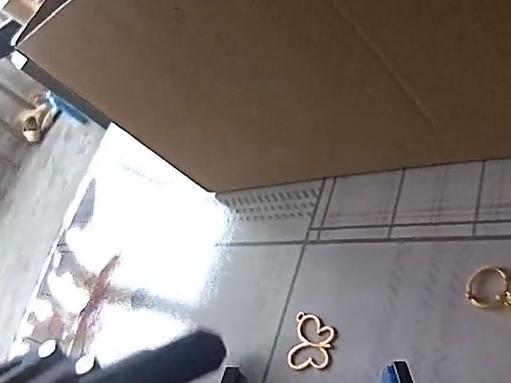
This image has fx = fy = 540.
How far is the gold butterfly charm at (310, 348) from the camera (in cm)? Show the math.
Actual size: about 1.8 cm
Endpoints: (306, 368), (319, 317)
Size in pixels = sqrt((319 - 306)^2 + (368 - 317)^2) = 53 px
Distance from the camera = focal length * actual size / size in pixels = 540 * 1.8 / 53 = 18.3 cm
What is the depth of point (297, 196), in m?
0.22
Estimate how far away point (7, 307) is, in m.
1.60
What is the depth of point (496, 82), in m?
0.14
